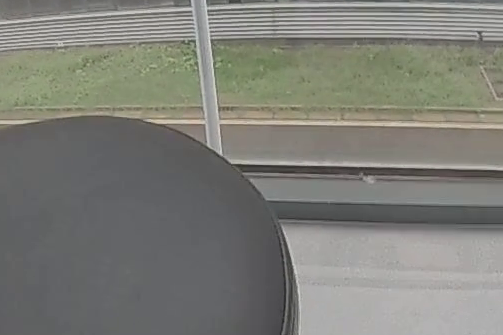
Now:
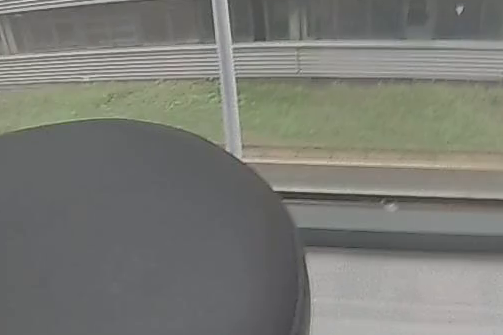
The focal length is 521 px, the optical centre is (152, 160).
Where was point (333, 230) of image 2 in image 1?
[313, 203]
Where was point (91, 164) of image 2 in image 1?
[75, 160]
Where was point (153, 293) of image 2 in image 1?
[145, 301]
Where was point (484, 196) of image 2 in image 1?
[462, 159]
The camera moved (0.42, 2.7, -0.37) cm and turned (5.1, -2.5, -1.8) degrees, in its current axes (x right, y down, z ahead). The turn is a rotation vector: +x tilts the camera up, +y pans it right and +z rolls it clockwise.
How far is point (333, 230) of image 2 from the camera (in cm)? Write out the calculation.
In image 1: (313, 203)
Lens distortion: too large to triangulate
Depth ≈ 84.3 cm
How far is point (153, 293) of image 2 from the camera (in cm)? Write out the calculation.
In image 1: (145, 301)
Lens distortion: small
Corrected for the turn = (145, 301) rotated by (-5.1, 2.5, 1.8) degrees = (163, 352)
Shift in y = 352 - 293 = 59 px
Pixels from centre = 352 - 160 = 192 px
Depth = (focal length · move down - pixels from centre · move ahead) / shift = (521 · 2.7 - 192 · (-0.37)) / 59 = (1406.7 - (-71.04)) / 59 = 1477.74 / 59 = 25.0 cm
